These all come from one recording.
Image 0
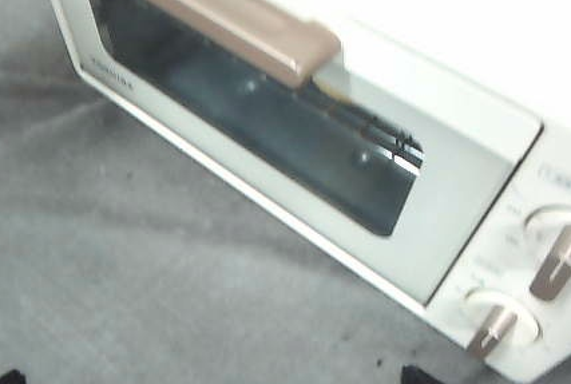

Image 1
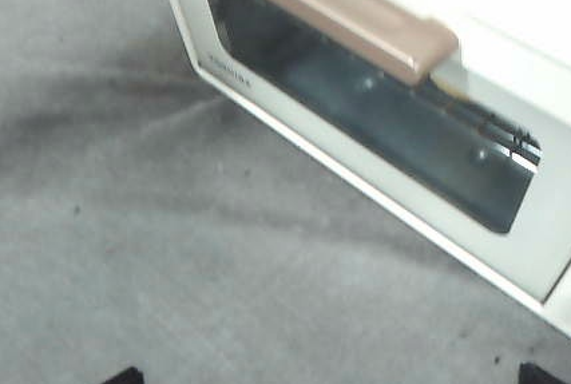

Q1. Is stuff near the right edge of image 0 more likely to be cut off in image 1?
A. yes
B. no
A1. A. yes

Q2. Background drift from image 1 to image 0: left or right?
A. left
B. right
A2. A. left

